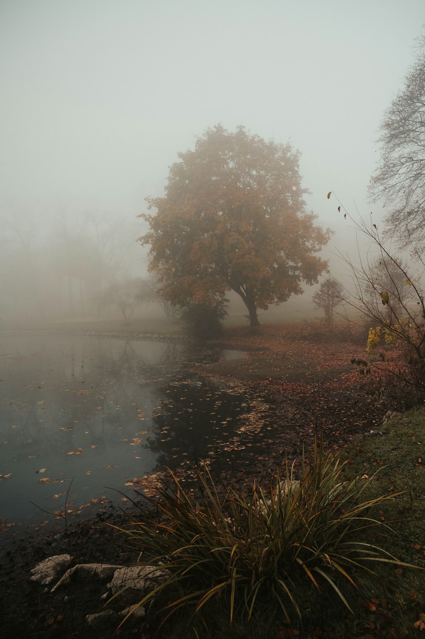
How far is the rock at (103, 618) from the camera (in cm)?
308.4
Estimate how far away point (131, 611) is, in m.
3.076
